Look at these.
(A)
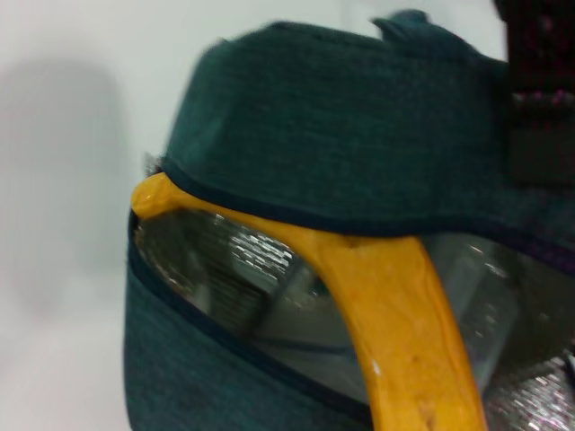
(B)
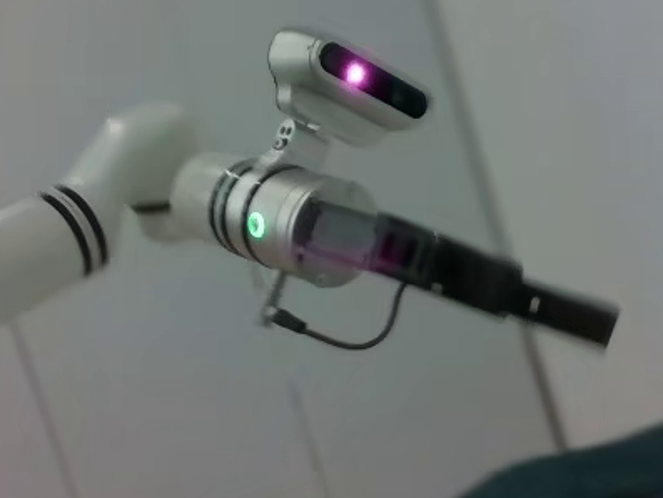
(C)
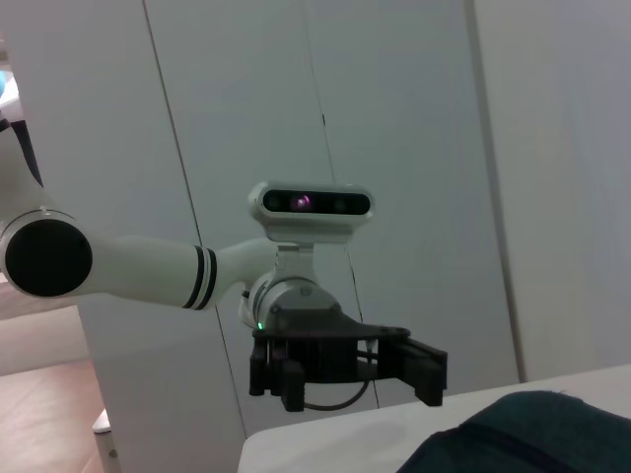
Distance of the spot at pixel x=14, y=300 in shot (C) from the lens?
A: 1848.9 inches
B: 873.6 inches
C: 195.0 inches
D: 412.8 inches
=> C
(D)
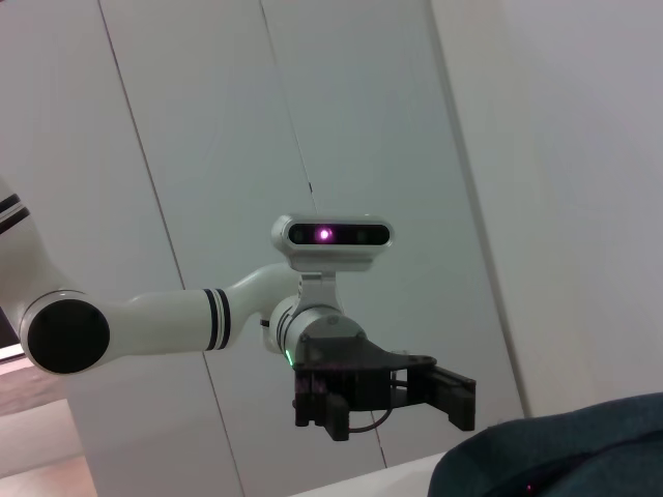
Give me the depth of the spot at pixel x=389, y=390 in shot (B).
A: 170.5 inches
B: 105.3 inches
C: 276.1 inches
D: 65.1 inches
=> D
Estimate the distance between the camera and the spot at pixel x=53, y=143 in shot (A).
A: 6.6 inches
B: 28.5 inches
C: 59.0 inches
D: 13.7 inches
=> D
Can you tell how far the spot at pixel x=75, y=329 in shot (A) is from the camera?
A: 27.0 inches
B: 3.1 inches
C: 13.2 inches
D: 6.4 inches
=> C
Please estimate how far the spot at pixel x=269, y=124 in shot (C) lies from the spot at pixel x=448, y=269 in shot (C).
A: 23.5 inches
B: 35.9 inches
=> A
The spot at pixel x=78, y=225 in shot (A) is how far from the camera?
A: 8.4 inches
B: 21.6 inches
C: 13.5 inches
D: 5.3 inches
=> C
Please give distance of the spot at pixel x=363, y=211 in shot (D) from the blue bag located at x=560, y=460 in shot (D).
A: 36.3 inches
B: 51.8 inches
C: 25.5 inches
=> B
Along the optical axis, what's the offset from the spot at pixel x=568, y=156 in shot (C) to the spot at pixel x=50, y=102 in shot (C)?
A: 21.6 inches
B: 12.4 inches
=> A
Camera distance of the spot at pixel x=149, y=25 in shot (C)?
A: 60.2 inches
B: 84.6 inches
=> A
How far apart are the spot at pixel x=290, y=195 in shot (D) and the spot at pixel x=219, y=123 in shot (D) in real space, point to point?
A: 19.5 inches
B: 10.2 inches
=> B
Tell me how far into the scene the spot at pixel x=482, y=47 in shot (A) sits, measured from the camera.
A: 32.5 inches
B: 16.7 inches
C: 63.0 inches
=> B
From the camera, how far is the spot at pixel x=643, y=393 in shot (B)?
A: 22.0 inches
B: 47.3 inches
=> B
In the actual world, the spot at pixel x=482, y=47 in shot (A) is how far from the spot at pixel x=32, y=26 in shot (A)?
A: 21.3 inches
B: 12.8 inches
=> B
